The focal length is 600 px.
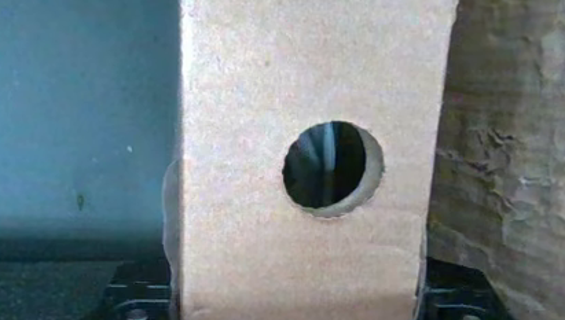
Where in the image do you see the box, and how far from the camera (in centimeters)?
[316, 58], 11.7 centimeters

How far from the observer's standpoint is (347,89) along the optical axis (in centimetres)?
11.8

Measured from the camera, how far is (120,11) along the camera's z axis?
10.62 inches

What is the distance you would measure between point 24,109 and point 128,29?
0.193 feet

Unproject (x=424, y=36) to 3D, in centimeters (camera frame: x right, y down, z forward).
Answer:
(2.7, -2.3, 11.9)

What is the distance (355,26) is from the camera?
0.116 meters

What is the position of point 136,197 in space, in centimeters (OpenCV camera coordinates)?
(-7.0, 1.8, 28.5)

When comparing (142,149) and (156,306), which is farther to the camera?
(142,149)

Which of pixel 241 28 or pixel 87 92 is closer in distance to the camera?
pixel 241 28

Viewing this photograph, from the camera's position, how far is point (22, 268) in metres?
0.267

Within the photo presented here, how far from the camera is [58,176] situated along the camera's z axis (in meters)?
0.276

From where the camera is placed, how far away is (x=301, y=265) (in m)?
0.123

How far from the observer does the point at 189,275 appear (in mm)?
121

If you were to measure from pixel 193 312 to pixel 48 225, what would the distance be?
0.598 feet

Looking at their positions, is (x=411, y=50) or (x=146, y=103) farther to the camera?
(x=146, y=103)

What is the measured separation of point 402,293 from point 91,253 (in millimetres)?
198

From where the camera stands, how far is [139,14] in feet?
0.892

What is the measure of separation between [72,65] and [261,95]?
0.589 ft
